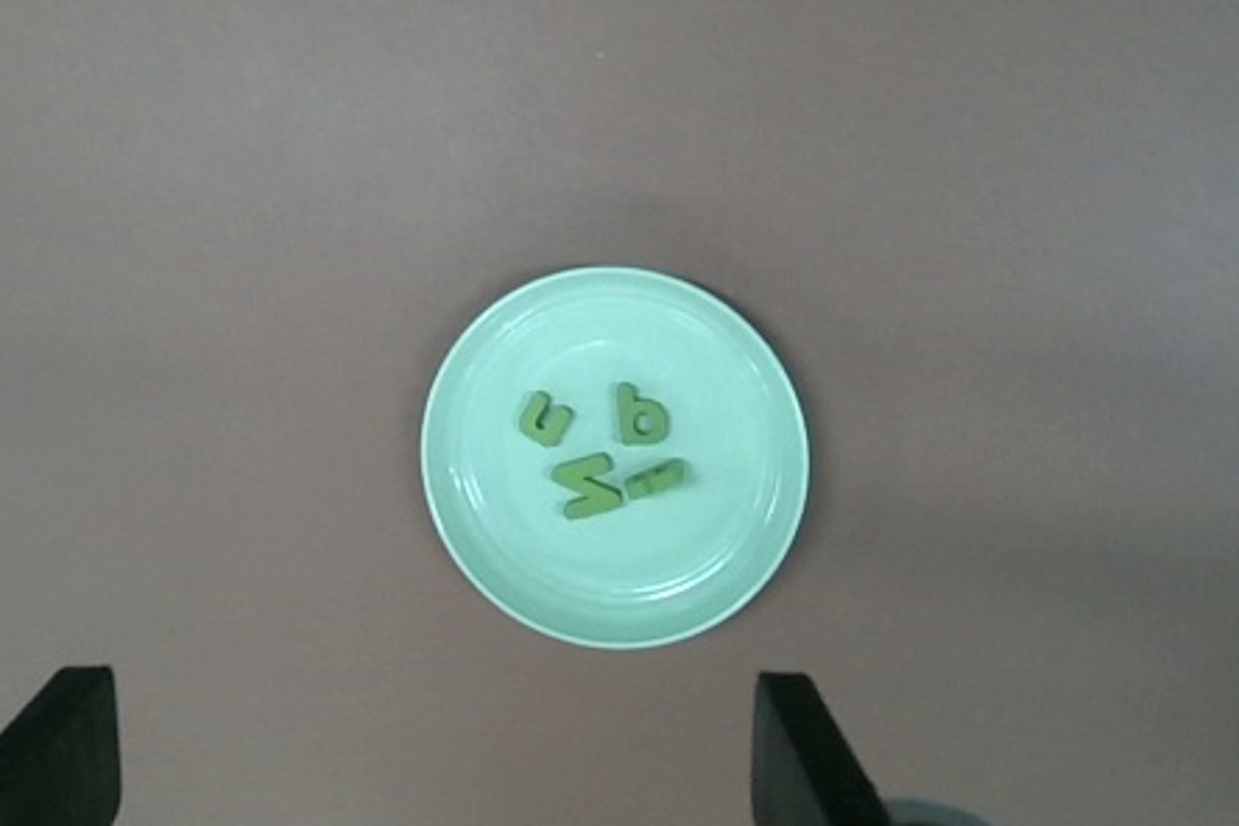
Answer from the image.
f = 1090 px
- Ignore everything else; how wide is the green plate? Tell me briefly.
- Around 7.8 inches, I'd say.
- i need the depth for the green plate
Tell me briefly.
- The green plate sits about 22.8 inches away.
